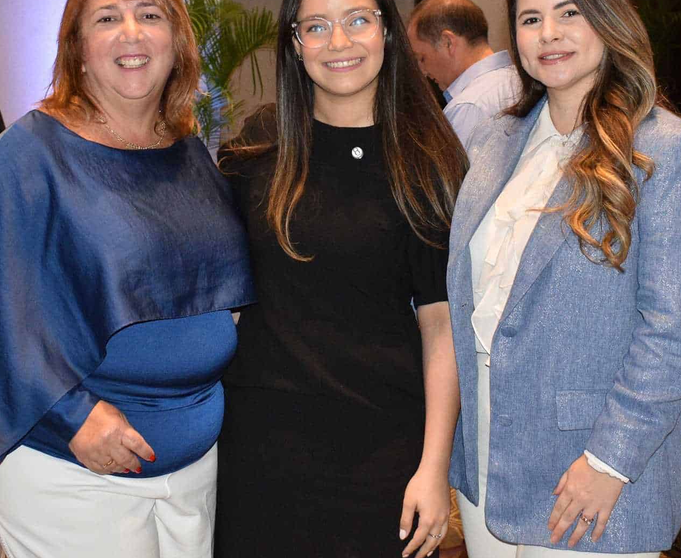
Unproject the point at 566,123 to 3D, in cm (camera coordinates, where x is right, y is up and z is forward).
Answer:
(41, 28, 174)

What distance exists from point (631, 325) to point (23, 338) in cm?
103

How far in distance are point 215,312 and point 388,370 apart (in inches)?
13.7

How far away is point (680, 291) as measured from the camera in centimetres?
150

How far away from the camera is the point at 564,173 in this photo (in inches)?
63.9

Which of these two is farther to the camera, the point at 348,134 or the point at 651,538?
the point at 348,134

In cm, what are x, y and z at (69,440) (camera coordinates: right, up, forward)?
(-47, -28, 167)

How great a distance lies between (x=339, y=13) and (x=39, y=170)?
0.64m

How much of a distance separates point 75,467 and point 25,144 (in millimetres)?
579

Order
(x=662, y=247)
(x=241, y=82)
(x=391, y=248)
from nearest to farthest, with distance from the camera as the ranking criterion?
1. (x=662, y=247)
2. (x=391, y=248)
3. (x=241, y=82)

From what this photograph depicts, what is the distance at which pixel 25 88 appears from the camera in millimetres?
8339

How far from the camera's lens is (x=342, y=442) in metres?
1.85

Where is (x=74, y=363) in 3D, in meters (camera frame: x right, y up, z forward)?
(-0.47, -0.15, 1.68)

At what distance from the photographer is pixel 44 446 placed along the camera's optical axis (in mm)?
1694

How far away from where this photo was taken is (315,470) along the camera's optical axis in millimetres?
1857

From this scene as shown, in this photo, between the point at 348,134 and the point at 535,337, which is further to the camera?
the point at 348,134

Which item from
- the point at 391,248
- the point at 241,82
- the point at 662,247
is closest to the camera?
the point at 662,247

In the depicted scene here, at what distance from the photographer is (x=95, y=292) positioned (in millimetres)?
1701

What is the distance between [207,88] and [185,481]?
5470 millimetres

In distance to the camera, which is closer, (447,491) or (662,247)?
(662,247)

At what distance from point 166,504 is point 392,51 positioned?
0.99 m

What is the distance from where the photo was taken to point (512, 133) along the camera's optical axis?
1837 millimetres

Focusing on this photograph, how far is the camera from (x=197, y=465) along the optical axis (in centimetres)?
186
